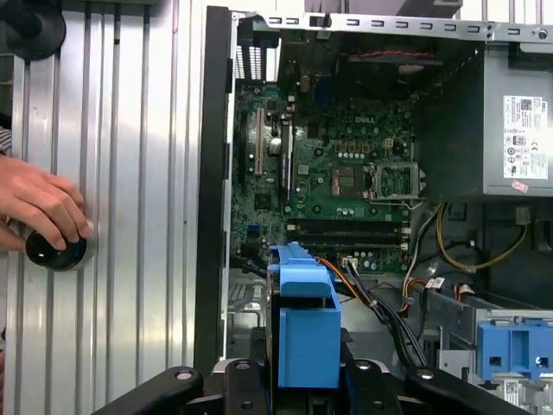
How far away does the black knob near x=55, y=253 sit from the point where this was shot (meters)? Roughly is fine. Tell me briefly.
Looks like 0.41 metres.
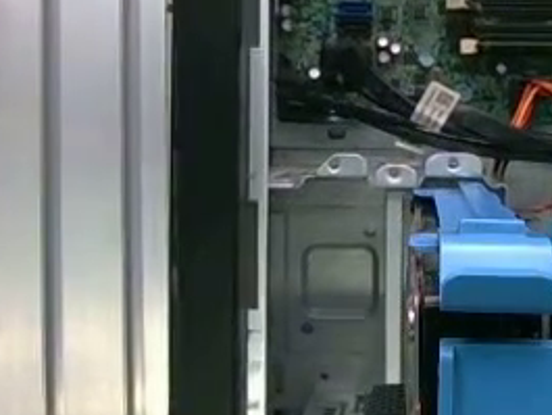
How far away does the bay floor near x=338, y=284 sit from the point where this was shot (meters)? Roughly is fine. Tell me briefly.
Looks like 0.41 metres.
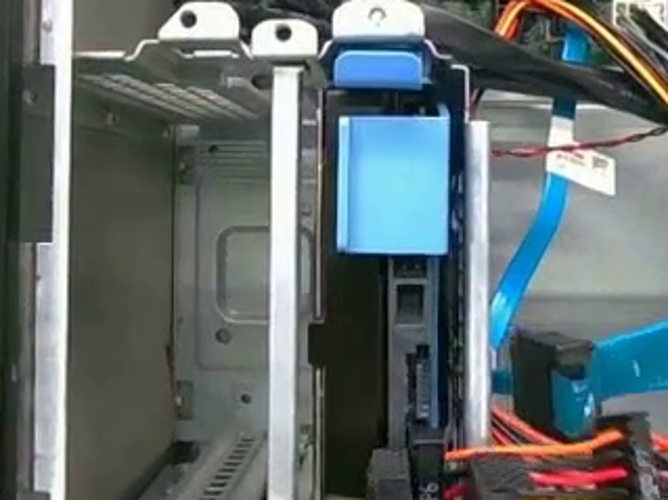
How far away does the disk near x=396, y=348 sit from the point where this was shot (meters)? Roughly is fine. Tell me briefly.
Looks like 0.16 metres.
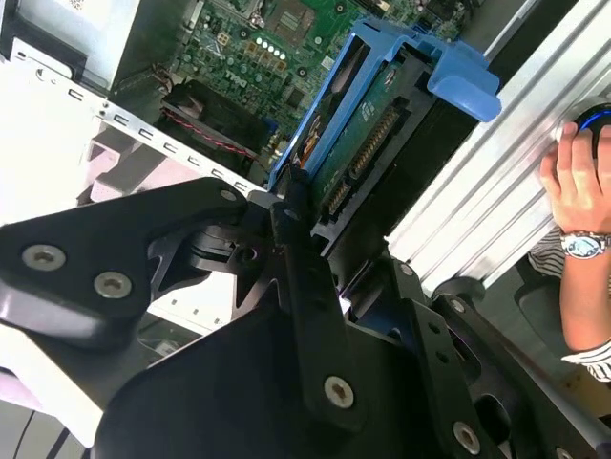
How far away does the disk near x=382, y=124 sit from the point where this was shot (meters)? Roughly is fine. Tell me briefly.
Looks like 0.11 metres.
